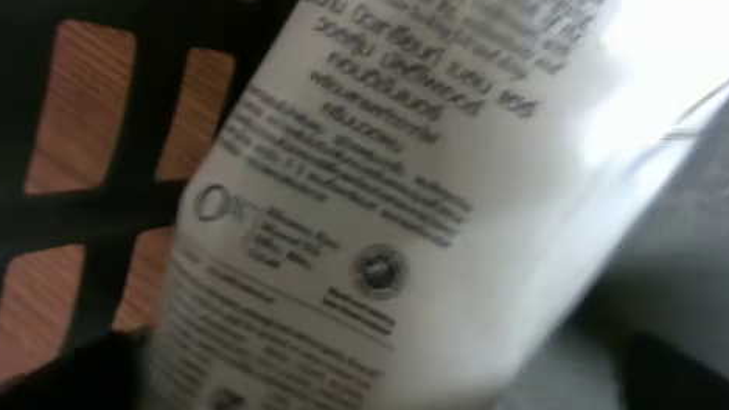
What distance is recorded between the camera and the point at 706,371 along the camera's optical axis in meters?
0.074

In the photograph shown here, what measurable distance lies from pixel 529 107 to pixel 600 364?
2.44 inches

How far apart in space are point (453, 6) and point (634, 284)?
0.066 m

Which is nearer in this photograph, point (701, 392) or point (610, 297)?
point (701, 392)

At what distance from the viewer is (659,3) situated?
0.065 metres

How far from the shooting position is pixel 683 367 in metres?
0.077

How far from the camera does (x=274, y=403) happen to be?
77mm

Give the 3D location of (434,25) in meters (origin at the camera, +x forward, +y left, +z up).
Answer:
(0.065, -0.009, 0.024)

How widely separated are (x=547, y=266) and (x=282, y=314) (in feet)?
0.126

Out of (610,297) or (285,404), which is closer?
(285,404)

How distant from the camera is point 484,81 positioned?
2.59 inches

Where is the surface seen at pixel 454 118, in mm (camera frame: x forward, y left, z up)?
(67, -12, 12)

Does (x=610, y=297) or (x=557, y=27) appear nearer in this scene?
(x=557, y=27)

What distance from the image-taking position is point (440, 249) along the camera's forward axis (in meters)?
0.070

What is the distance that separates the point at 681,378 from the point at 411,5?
69 mm

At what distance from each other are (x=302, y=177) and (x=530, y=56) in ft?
0.113

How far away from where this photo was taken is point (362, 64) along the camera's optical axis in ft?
0.217

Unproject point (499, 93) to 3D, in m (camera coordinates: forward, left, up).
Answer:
(0.066, -0.018, 0.015)

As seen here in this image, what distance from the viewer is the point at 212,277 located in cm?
7.4

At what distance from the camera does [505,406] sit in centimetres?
10.9

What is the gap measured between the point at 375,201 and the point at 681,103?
45mm
